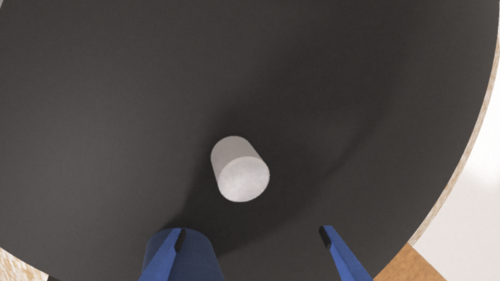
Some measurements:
### Which way is the cylinder seen at x=238, y=169 from the hand, and how far along each of the hand's axes?
A. left 0.006 metres / down 0.047 metres / back 0.015 metres
B. left 0.006 metres / up 0.047 metres / back 0.015 metres
B

### Which way is pixel x=269, y=146 from the hand, and how far along each of the hand's axes?
A. right 0.011 metres / down 0.048 metres / forward 0.021 metres
B. right 0.011 metres / up 0.048 metres / forward 0.021 metres
B

### Which way is pixel x=270, y=107 from the hand, and how far along each of the hand's axes?
A. right 0.011 metres / up 0.072 metres / forward 0.017 metres
B. right 0.011 metres / down 0.072 metres / forward 0.017 metres
A

### Which way is pixel x=349, y=244 from the hand, and how far along each of the hand's axes?
A. right 0.115 metres / down 0.087 metres / forward 0.073 metres
B. left 0.115 metres / down 0.087 metres / forward 0.073 metres
C. left 0.115 metres / up 0.087 metres / forward 0.073 metres
D. right 0.115 metres / up 0.087 metres / forward 0.073 metres
A

